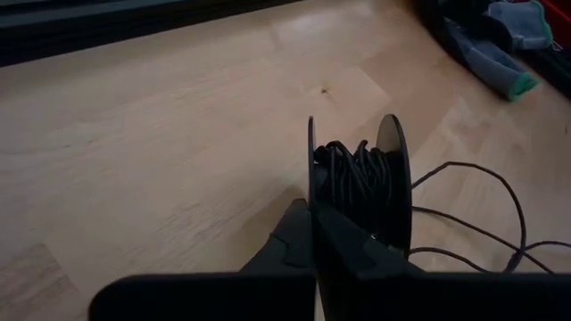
Compute the depth of the small black spool seen at [357, 191] in camera coordinates.
[A] 26.3 cm [B] 11.5 cm [C] 17.4 cm

B

Is the spot at [84, 304] further back in the scene than the spot at [135, 129]?
[A] Yes [B] No

B

Give the depth of the spot at [169, 187] relative to the camera.
[A] 13.6 cm [B] 9.5 cm [C] 6.7 cm [D] 4.7 cm

A

Say whether the spot at [22, 207] sits closer to the lens than the spot at [472, 94] does.
[A] No [B] Yes

B

